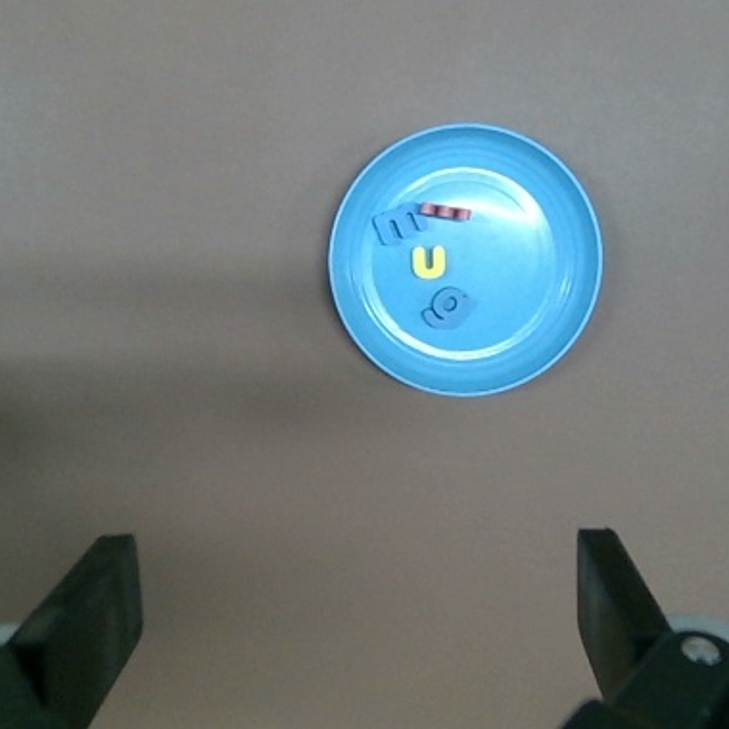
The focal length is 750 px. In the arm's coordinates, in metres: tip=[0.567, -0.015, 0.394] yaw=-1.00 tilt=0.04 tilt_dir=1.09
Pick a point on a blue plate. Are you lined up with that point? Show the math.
Blue plate: pixel (530, 307)
Spot straight below the gripper: (399, 307)
Offset right in the image ≈ 0.098 m
Offset up in the image ≈ -0.001 m
Image right, in the arm's axes = (cos(yaw), sin(yaw)) = (cos(-1.00), sin(-1.00)) = (0.540, -0.841)
Image up, in the arm's axes = (-sin(yaw), cos(yaw)) = (0.841, 0.540)
Move = offset right · image right + offset up · image up = 0.098 · (0.540, -0.841) + (-0.001) · (0.841, 0.540) = (0.052, -0.083) m
Target = tip + move = (0.567, -0.015) + (0.052, -0.083) = (0.619, -0.098) m
Length of the move = √(0.052² + (-0.083)²) = 0.098 m
Lined up (within 0.02 m)? 0.098 ≥ 0.02, so no
